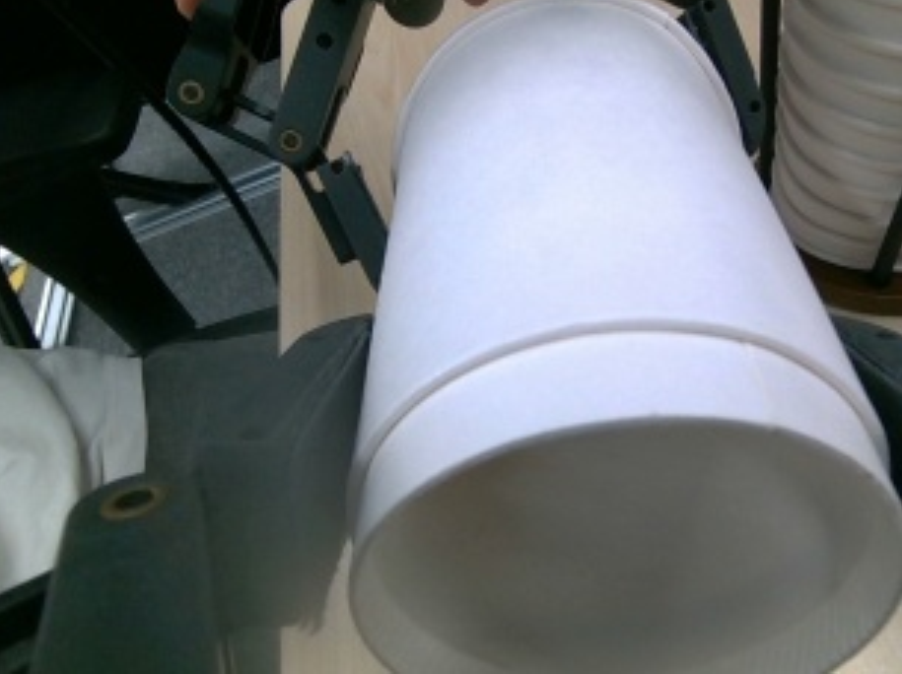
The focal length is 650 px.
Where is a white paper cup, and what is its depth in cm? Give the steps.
Position in the image: (628, 509)
Edge pixels: (377, 332), (832, 332)
Apparent size = 832 - 377 = 455 px
Physical size ≈ 5.2 cm
Distance from the camera = focal length · physical size / apparent size = 650 · 5.2 / 455 = 7.4 cm
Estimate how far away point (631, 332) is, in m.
0.061
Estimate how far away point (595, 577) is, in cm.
7.8
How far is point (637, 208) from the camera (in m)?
0.073
